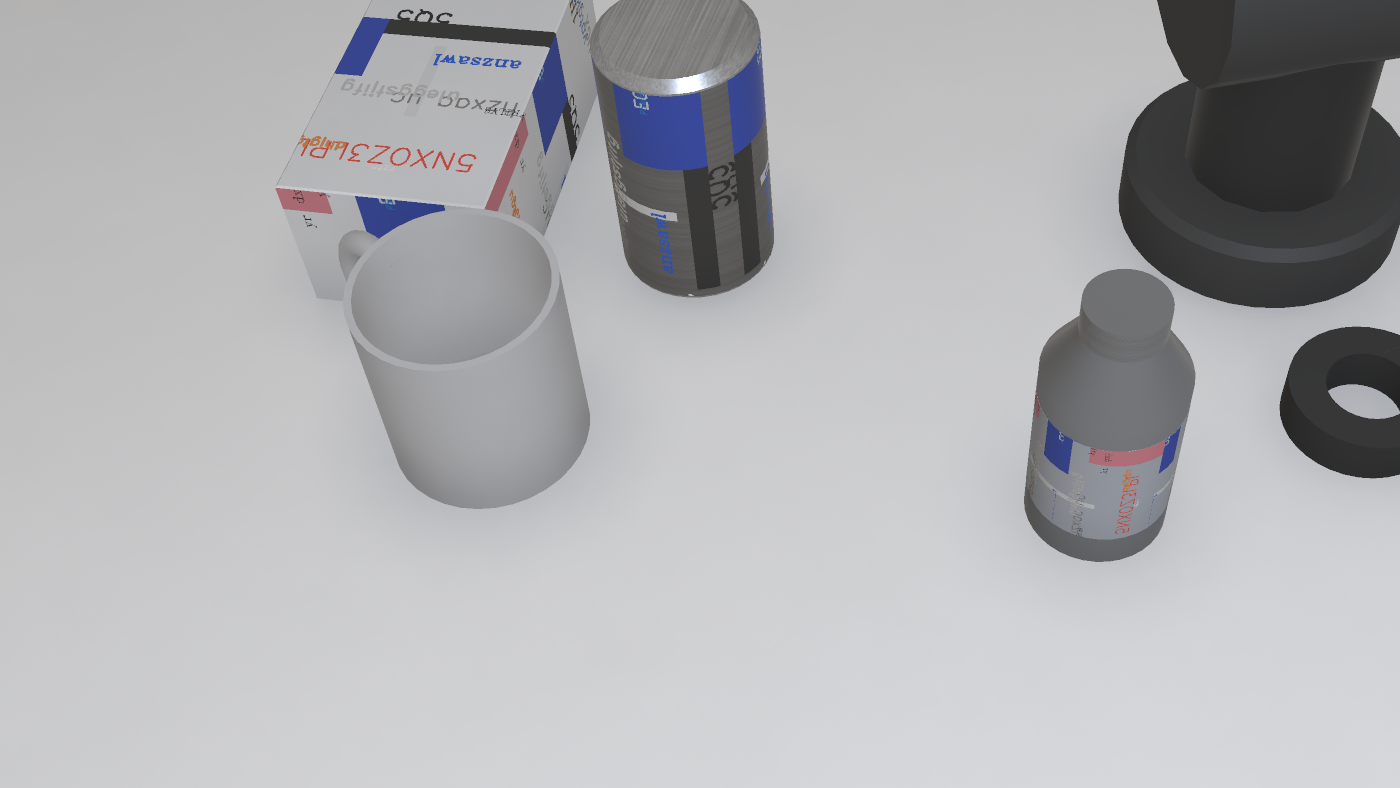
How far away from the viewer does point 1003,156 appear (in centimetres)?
77.9

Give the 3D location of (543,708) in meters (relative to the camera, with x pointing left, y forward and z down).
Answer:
(0.056, 0.622, 0.113)

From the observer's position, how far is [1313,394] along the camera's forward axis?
2.159 feet

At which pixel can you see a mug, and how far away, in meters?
[461,313], 0.705 meters

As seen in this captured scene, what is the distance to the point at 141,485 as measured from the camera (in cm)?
70.1

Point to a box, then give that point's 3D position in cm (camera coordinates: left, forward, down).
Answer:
[441,121], at (10.8, 72.1, -11.4)

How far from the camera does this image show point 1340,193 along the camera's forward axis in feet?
2.30

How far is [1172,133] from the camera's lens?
2.394 ft

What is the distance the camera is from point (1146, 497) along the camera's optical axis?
2.013ft

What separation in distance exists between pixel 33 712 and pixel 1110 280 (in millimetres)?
418

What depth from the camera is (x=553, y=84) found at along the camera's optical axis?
75.7cm

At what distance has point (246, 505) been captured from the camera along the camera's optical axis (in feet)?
2.27

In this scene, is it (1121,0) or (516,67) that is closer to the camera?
(516,67)

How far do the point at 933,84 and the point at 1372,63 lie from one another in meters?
0.22

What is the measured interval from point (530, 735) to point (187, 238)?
12.27 inches

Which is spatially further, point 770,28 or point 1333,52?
point 770,28

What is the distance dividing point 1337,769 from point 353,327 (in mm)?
376

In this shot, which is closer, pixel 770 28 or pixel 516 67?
pixel 516 67

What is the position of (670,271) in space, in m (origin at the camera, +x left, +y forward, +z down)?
(0.012, 0.725, -0.051)
